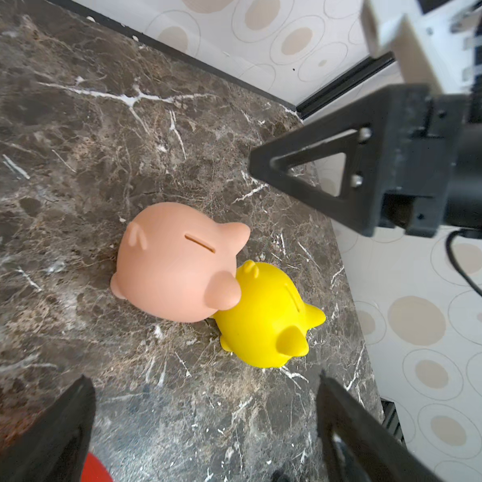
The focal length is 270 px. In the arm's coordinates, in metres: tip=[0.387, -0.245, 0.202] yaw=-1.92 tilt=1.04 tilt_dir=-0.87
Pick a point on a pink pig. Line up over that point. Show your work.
Pink pig: at (177, 263)
Spot straight below the gripper: (61, 371)
Offset right in the image ≈ 0.049 m
Offset up in the image ≈ 0.076 m
Image right, in the arm's axes = (cos(yaw), sin(yaw)) = (cos(-1.92), sin(-1.92)) = (-0.342, -0.940)
Image up, in the arm's axes = (-sin(yaw), cos(yaw)) = (0.940, -0.342)
Move = offset right × image right + offset up × image up = 0.049 × (-0.342, -0.940) + 0.076 × (0.940, -0.342) = (0.055, -0.072) m
Goal = tip + move = (0.387, -0.245) + (0.055, -0.072) = (0.442, -0.317) m
Distance to move = √(0.055² + (-0.072)²) = 0.091 m
Lined up already (within 0.02 m)? 0.091 ≥ 0.02, so no
